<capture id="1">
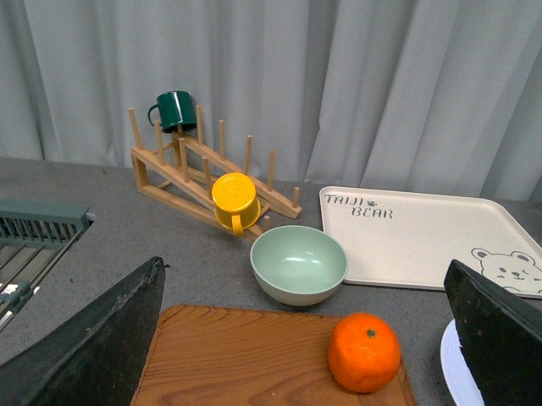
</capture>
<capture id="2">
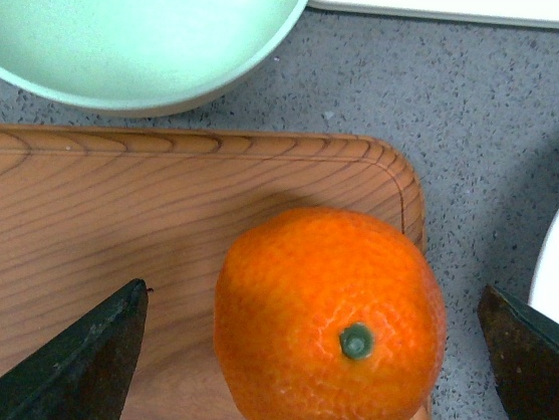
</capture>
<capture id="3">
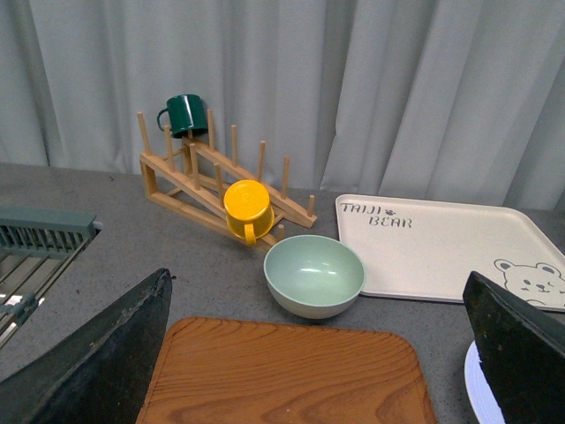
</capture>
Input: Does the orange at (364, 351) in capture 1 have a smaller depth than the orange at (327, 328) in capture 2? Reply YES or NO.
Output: NO
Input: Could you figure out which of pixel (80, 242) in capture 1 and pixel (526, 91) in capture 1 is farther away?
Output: pixel (526, 91) in capture 1
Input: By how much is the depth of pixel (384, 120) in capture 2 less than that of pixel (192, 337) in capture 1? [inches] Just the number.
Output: 8.2
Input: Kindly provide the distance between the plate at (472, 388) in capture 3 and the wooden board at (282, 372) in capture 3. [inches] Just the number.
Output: 7.9
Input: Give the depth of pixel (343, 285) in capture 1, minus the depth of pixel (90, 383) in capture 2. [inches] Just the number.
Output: 17.0
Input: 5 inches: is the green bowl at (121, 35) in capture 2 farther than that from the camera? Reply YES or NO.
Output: YES
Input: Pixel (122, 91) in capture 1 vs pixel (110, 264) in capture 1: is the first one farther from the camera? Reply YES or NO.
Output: YES
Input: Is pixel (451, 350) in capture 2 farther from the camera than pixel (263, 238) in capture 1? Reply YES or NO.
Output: NO
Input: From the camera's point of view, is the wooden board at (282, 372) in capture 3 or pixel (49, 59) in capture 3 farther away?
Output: pixel (49, 59) in capture 3
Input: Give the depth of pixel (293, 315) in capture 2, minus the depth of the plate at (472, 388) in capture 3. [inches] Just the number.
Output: -10.5
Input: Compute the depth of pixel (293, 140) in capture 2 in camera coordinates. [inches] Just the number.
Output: 6.9
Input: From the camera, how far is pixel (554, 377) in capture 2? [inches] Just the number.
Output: 3.0
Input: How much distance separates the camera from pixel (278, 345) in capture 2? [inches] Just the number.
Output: 3.8
